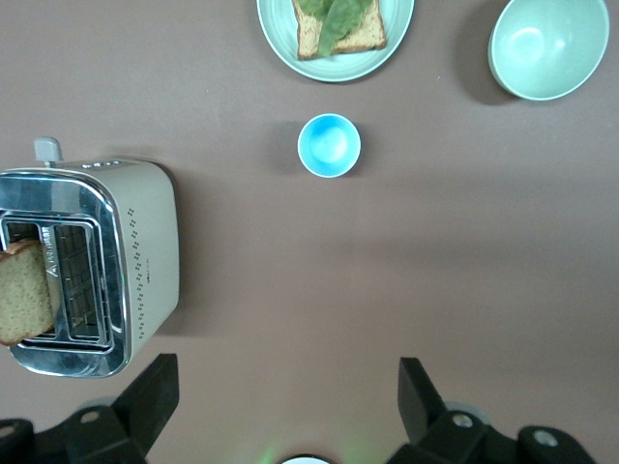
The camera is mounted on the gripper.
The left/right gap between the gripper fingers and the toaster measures 212 millimeters to the left.
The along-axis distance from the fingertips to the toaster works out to 235 millimeters.
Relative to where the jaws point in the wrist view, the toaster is 62 millimeters up.
